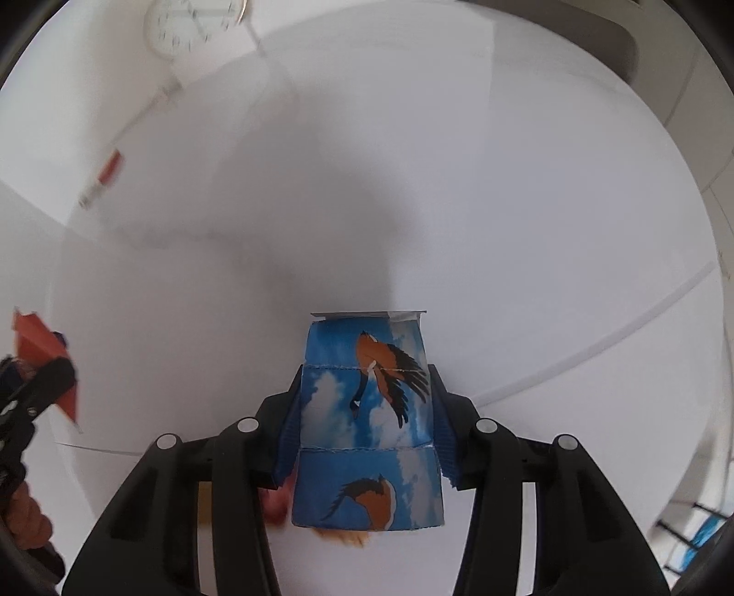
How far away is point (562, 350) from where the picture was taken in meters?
0.144

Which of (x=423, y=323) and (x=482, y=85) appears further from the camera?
(x=482, y=85)

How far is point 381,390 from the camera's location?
0.322 ft

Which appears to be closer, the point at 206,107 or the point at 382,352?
the point at 382,352

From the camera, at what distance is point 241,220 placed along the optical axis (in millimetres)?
220

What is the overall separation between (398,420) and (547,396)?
10.9 centimetres

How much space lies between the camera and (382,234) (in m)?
0.189

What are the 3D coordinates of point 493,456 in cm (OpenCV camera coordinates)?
(3.3, 4.0, 6.0)

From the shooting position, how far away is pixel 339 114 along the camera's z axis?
9.51 inches

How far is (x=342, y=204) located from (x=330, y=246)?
3.7 centimetres

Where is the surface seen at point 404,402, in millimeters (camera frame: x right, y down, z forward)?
(14, 35, 95)

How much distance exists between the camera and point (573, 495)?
1.68 inches

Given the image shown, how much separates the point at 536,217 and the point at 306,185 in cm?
18.1

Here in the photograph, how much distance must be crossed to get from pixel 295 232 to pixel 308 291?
51 millimetres

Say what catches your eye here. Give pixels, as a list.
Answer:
- red wrapper [36,339]

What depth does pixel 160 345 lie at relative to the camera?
20.2 centimetres

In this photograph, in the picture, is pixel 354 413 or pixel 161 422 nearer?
pixel 354 413

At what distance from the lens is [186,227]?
0.236 meters
